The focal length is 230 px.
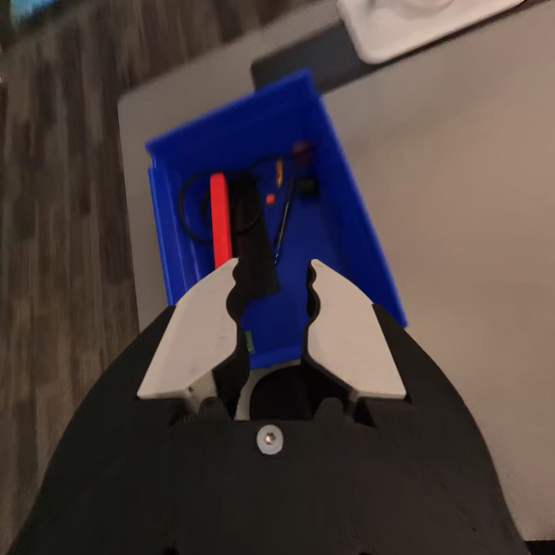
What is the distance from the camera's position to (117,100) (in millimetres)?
1542

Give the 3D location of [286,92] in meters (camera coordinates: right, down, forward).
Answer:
(0.010, -0.209, 0.263)

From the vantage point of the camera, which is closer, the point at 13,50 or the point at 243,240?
the point at 243,240

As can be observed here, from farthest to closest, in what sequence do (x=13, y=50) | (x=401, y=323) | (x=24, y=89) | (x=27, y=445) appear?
(x=13, y=50) > (x=24, y=89) > (x=27, y=445) > (x=401, y=323)

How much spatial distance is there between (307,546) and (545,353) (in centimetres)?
34.6

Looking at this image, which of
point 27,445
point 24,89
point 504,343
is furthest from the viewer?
point 24,89

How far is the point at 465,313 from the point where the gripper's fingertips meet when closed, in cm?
25.3

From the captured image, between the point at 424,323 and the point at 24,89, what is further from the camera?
the point at 24,89

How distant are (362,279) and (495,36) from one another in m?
0.379

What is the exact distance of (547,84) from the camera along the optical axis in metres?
0.285

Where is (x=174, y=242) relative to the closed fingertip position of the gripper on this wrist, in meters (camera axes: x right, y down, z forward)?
(-0.120, -0.032, 0.130)

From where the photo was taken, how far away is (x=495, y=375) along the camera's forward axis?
250 mm

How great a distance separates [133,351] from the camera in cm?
7.3

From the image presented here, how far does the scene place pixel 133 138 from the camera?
431 mm

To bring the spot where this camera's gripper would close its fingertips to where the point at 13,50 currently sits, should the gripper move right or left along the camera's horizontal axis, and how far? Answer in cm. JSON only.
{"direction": "left", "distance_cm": 223.0}

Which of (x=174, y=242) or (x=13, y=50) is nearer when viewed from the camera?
(x=174, y=242)

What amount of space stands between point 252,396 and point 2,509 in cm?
204.6

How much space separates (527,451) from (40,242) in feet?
7.270

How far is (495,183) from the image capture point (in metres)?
0.280

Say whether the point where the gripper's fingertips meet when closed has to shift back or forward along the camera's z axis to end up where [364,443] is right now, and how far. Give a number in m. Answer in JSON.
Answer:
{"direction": "back", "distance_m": 0.095}

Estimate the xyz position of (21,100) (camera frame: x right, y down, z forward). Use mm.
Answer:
(-1989, -1375, 1811)

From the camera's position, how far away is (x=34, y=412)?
4.240 ft

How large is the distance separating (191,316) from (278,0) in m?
2.052

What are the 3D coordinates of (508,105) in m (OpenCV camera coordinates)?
(0.289, -0.215, 0.291)

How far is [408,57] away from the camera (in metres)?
0.334

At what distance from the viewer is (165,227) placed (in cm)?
26.8

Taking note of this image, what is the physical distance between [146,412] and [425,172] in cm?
37.2
